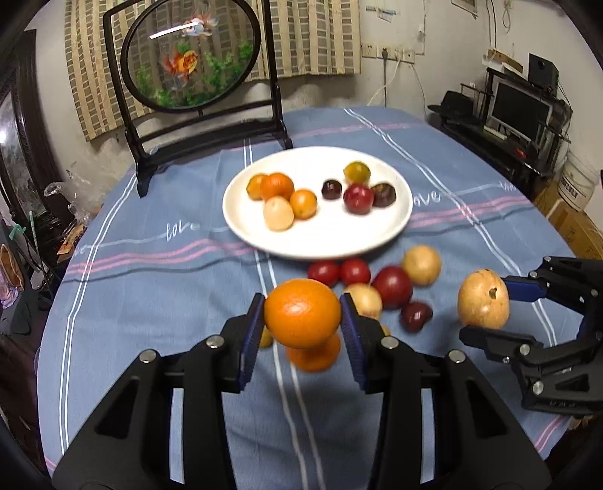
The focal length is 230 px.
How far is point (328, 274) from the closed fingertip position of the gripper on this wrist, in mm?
94

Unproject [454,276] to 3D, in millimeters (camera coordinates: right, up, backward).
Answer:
(176, -43, -222)

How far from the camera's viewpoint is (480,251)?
23.9 cm

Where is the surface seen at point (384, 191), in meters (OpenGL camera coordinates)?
(0.112, 0.064, -0.291)

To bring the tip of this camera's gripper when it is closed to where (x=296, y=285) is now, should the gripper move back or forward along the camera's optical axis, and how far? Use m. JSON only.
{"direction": "back", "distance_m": 0.020}

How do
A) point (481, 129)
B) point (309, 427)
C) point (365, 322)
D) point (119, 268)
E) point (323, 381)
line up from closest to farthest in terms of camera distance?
point (365, 322) → point (309, 427) → point (323, 381) → point (119, 268) → point (481, 129)

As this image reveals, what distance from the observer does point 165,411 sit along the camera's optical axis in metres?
0.051

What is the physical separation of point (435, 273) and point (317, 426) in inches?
7.17

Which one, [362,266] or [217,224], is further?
[217,224]

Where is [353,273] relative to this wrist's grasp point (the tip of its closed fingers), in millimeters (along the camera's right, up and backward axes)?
(50, 2, -86)

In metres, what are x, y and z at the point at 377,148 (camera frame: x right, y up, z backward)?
(0.155, 0.184, -0.431)

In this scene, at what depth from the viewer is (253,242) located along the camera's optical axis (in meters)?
0.233

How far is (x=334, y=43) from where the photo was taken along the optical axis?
747mm

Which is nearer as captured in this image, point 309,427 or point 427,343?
point 309,427

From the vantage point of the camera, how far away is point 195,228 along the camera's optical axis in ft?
0.960

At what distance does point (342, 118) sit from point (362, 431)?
642mm

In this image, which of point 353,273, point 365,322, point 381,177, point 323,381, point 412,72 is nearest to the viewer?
point 365,322

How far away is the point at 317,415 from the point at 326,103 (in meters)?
1.234

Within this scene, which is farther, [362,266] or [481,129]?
[481,129]

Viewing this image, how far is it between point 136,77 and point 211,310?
1.579ft

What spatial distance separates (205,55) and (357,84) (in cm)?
92.0

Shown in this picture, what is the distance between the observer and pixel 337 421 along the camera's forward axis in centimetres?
13.9

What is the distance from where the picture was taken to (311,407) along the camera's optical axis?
149 mm

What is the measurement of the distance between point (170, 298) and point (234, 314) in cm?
8.3

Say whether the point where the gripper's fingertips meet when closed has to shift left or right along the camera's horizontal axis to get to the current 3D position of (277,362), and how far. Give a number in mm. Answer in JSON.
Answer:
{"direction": "left", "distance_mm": 21}

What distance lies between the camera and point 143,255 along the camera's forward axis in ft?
0.897

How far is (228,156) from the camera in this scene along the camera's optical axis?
46.7 cm
